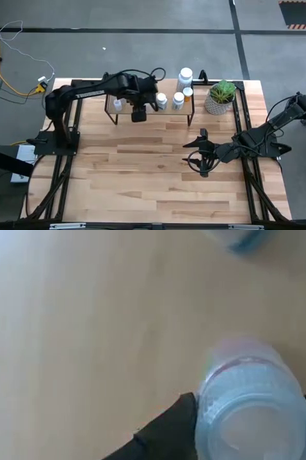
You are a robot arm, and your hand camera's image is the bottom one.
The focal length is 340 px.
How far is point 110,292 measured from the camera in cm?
17.3

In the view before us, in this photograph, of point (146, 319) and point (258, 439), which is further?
point (146, 319)

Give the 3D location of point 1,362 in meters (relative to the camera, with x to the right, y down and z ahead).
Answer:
(-0.080, 0.010, 0.202)

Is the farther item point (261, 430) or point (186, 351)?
point (186, 351)

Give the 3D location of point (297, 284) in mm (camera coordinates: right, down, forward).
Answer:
(61, -26, 135)

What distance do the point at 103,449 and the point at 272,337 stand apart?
4.14 inches

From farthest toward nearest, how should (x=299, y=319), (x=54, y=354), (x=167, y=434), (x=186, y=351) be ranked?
(x=54, y=354)
(x=186, y=351)
(x=299, y=319)
(x=167, y=434)

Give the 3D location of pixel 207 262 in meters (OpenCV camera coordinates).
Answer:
(0.025, -0.037, 0.151)

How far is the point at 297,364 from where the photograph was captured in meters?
0.137

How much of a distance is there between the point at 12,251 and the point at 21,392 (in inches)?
2.91

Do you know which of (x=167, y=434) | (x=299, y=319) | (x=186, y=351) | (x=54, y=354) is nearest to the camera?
(x=167, y=434)

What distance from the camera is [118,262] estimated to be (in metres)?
0.170

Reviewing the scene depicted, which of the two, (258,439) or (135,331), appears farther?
(135,331)

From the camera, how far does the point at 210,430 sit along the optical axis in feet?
0.264

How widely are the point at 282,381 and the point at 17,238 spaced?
0.524 feet

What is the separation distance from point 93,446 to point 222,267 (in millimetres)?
113

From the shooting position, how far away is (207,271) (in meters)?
0.151

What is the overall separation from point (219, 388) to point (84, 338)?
10.9cm

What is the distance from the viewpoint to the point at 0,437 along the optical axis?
20.7cm

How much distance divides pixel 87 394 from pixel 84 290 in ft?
0.173

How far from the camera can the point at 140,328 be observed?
0.168 m

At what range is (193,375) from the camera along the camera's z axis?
0.158 m

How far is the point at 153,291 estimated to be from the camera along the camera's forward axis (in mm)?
163
